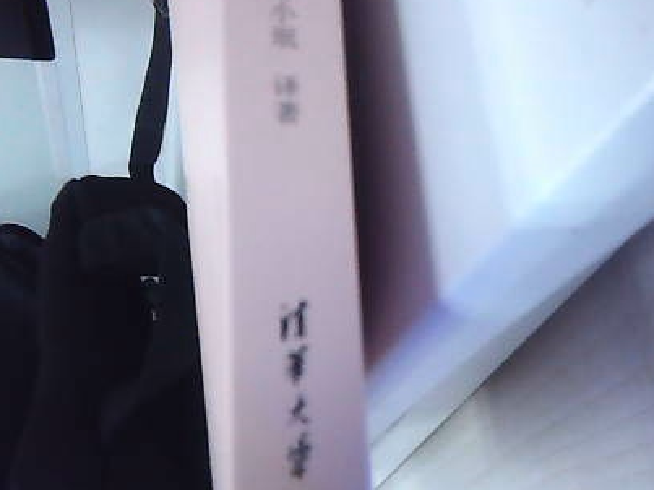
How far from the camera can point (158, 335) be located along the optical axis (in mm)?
366

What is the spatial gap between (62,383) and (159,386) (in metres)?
0.04

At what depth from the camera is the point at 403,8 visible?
9.8cm

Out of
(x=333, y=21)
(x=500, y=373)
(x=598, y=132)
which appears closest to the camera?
(x=598, y=132)

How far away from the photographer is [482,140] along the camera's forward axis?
0.08 meters

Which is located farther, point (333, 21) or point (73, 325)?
point (73, 325)

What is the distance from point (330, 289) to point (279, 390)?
0.01 meters

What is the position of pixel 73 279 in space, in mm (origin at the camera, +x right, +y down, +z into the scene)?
(-128, 18, 391)

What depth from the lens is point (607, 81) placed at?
2.48 inches

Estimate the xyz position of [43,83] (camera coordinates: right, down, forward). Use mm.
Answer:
(-240, -137, 667)

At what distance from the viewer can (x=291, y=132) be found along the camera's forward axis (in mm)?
83

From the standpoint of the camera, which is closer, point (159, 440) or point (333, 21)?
point (333, 21)

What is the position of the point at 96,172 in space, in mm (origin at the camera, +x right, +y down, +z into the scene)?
(-229, -71, 770)

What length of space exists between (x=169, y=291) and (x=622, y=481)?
264mm

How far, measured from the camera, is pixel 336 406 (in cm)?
7.7

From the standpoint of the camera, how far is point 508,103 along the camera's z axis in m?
0.08

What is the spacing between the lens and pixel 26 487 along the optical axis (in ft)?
1.08

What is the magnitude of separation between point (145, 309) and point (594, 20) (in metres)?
0.36

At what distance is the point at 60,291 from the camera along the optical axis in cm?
38.6

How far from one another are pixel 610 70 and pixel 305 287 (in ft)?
0.12

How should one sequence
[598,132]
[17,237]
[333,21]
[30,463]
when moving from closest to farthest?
[598,132] → [333,21] → [30,463] → [17,237]

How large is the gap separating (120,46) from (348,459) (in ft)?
2.00

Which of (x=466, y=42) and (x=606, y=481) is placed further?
(x=606, y=481)
